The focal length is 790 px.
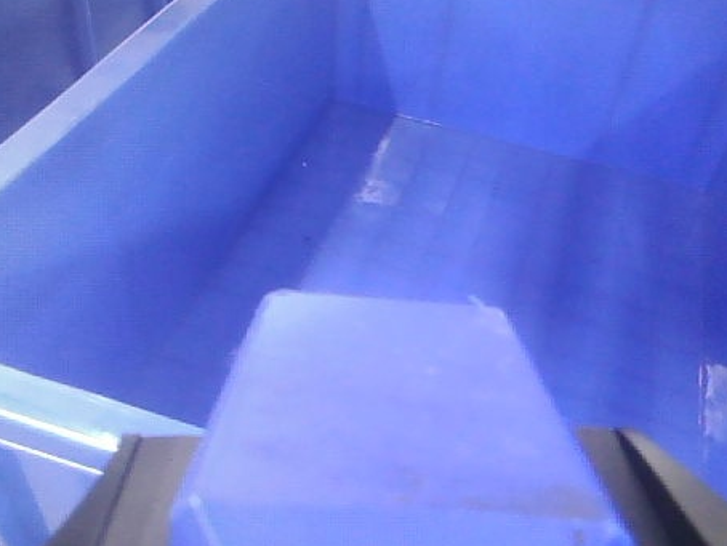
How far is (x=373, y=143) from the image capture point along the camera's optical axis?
610mm

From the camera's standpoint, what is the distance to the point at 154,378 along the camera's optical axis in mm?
434

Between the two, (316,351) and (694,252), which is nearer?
(316,351)

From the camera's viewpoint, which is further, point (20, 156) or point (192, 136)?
point (192, 136)

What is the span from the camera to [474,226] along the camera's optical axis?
1.798 feet

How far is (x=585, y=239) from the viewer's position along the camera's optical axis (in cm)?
54.6

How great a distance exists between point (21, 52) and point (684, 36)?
42.4cm

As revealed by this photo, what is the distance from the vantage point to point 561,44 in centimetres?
56.4

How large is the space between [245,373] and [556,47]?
0.527 metres

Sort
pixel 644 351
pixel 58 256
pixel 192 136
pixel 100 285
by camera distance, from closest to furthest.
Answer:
pixel 58 256, pixel 100 285, pixel 192 136, pixel 644 351

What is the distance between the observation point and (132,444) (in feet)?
0.341

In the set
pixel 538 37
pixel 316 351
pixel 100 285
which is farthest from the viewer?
pixel 538 37

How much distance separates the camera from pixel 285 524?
0.219ft

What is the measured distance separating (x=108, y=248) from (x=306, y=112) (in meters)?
0.255

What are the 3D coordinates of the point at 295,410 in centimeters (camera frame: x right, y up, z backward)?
(-0.7, -1.5, -8.4)

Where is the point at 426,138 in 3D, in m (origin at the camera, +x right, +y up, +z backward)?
(0.049, 0.105, -0.619)

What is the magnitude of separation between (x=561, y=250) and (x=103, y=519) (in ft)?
1.567

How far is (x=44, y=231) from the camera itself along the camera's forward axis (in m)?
0.328

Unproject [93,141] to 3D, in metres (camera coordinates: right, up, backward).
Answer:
(-0.116, 0.056, -0.345)

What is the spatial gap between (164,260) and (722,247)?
1.145 ft

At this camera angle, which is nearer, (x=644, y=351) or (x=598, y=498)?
(x=598, y=498)

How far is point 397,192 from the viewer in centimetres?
56.8

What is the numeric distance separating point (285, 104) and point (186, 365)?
204 millimetres
